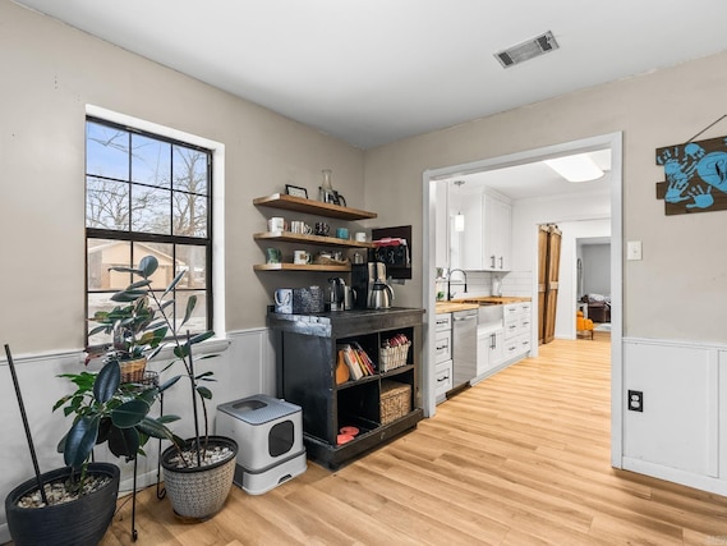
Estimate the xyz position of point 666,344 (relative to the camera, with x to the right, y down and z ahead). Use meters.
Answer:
(1.88, 0.45, 2.52)

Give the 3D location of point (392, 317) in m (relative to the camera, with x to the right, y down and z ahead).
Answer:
(0.23, 0.35, 3.10)

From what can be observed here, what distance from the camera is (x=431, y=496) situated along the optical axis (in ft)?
7.45

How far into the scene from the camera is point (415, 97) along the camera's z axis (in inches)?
114

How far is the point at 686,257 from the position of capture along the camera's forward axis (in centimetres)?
247

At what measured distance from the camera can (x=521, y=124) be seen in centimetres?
307

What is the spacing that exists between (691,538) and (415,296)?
7.43ft

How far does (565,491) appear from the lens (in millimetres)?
2355

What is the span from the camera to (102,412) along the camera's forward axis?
1658 mm

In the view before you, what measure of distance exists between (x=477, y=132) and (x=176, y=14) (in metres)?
2.32

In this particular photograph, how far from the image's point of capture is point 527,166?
4.70 meters

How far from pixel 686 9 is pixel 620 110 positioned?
722 mm

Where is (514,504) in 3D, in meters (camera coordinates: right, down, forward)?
(0.83, 1.28, 2.21)

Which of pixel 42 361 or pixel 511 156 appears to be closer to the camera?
pixel 42 361

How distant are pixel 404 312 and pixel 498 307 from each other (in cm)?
258

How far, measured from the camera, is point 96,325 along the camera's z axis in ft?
7.28

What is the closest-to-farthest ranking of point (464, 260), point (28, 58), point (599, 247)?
point (28, 58) → point (464, 260) → point (599, 247)

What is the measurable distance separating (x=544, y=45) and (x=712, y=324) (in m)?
1.90

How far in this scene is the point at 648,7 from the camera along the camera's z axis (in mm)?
1983

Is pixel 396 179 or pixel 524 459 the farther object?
pixel 396 179

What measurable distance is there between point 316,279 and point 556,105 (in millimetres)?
2308

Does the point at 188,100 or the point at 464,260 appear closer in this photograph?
the point at 188,100

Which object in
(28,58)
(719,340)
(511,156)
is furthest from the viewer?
(511,156)
